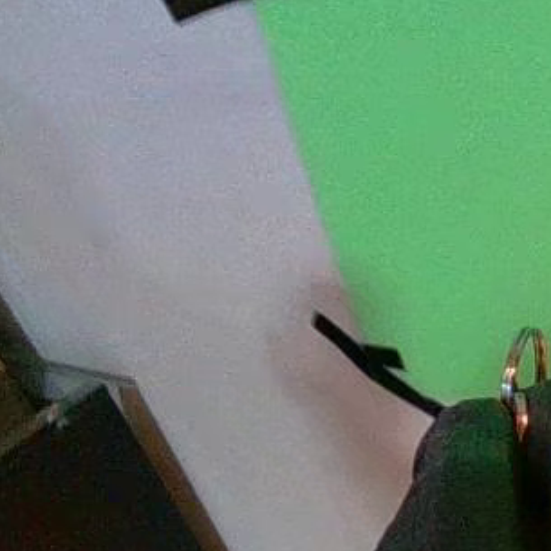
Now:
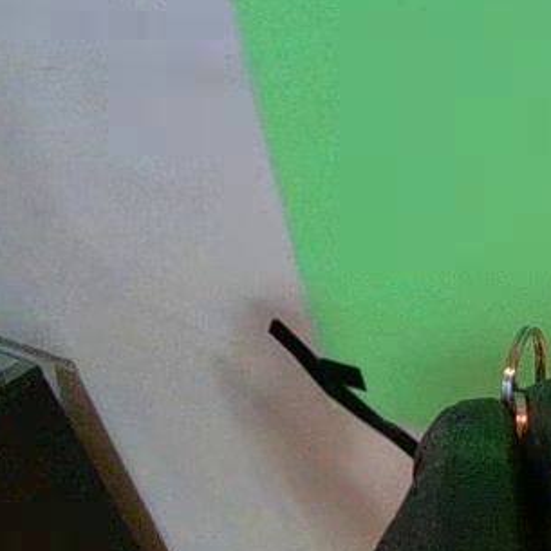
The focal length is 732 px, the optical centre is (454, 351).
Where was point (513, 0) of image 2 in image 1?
[509, 0]
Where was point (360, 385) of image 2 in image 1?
[399, 366]
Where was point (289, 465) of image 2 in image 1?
[340, 455]
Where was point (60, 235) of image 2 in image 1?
[116, 258]
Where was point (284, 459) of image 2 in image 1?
[334, 450]
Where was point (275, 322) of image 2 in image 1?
[318, 316]
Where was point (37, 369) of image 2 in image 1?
[101, 388]
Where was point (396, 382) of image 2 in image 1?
[434, 361]
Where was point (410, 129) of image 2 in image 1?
[427, 124]
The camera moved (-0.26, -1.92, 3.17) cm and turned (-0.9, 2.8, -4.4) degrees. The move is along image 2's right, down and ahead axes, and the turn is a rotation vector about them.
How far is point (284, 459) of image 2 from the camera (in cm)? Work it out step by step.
Same point in image 1: (334, 450)
Lens distortion: small
Without the rotation = (334, 450) rotated by (0.9, -2.8, 4.4) degrees = (290, 428)
Shift in y = 428 − 459 = -31 px
Pixels from centre = 428 − 351 = 77 px
Depth = (focal length × move down − pixels from centre × move ahead) / shift = (732 × (-1.92) − 77 × 3.17) / (-31) = (-1405.44 − 244.09) / (-31) = -1649.53 / (-31) = 53.2 cm
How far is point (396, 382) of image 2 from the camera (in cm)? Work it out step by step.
Same point in image 1: (434, 361)
Lens distortion: small
Without the rotation = (434, 361) rotated by (0.9, -2.8, 4.4) degrees = (398, 347)
Shift in y = 347 − 382 = -35 px
Pixels from centre = 347 − 351 = -4 px
Depth = (focal length × move down − pixels from centre × move ahead) / shift = (732 × (-1.92) − (-4) × 3.17) / (-35) = (-1405.44 − (-12.68)) / (-35) = -1392.76 / (-35) = 39.8 cm
